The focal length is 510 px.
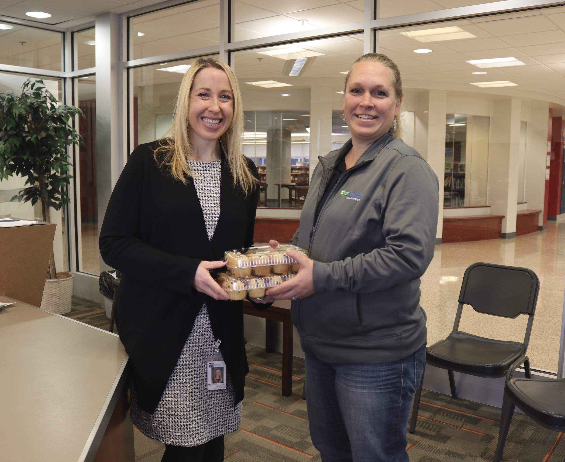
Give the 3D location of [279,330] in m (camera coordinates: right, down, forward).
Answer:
(-0.03, 0.89, 4.52)

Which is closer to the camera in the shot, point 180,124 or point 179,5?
point 180,124

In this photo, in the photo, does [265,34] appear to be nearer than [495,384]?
No

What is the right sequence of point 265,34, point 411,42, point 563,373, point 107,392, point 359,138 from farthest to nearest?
point 265,34 → point 411,42 → point 563,373 → point 359,138 → point 107,392

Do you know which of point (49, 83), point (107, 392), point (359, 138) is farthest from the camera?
point (49, 83)

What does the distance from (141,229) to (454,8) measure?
2.95 meters

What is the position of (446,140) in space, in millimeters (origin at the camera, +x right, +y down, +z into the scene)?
(1376, -757, 4254)

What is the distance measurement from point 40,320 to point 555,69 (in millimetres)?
3346

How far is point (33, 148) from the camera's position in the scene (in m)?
5.27

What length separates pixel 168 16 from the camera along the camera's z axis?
5172 millimetres

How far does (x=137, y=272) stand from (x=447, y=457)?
215 centimetres

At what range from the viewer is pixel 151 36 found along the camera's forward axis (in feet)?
17.9

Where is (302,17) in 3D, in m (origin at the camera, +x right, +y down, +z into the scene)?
(0.17, -1.89, 4.50)

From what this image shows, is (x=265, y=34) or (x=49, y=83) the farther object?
(x=49, y=83)

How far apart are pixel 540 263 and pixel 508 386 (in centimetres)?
153

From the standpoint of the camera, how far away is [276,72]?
4707mm

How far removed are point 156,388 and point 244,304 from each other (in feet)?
7.12

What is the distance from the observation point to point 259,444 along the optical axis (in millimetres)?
2912

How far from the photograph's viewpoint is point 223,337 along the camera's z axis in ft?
5.54

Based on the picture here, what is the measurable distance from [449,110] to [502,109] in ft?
1.51

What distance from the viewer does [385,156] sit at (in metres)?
1.54

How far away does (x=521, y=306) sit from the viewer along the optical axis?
10.2 ft

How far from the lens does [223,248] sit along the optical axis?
169 cm
